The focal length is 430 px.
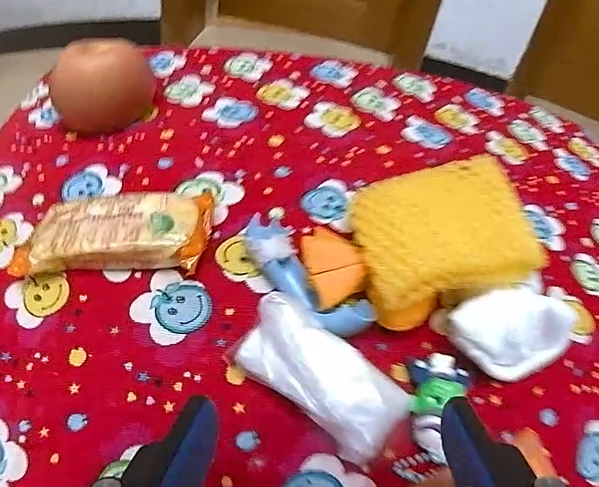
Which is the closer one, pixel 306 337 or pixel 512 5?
pixel 306 337

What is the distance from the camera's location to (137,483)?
0.074m

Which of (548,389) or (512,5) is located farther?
(512,5)

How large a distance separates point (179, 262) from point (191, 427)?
0.112 meters

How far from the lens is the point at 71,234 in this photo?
189 millimetres

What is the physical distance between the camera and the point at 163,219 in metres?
0.197

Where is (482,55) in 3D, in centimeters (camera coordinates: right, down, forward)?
(65.3, -71.1, 138.2)

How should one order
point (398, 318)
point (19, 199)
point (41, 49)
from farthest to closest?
1. point (41, 49)
2. point (19, 199)
3. point (398, 318)

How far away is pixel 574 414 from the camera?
174mm

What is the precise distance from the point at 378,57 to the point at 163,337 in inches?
65.66

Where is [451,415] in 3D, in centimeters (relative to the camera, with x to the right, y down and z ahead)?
(3.8, 4.3, 9.9)

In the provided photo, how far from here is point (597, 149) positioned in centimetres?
35.8

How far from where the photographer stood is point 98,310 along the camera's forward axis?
0.611 ft

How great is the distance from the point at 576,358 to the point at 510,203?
0.097m

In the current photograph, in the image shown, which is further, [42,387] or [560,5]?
[560,5]

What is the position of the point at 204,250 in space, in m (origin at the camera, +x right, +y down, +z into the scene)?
(-0.048, 0.003, 0.216)

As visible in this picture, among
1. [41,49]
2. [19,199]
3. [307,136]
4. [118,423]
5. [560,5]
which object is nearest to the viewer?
[118,423]

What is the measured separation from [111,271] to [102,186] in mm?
65

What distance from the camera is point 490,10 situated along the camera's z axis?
48.81 inches

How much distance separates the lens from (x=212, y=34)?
1.602m

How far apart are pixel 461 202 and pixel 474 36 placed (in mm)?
1464

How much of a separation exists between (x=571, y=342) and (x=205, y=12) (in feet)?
6.008

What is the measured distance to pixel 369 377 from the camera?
0.506 ft
